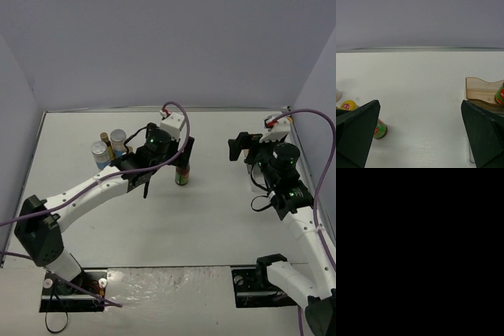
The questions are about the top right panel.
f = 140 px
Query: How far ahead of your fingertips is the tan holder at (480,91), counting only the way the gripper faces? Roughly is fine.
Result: 203 mm
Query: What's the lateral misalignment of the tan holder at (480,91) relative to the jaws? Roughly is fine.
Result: Right: 205 mm
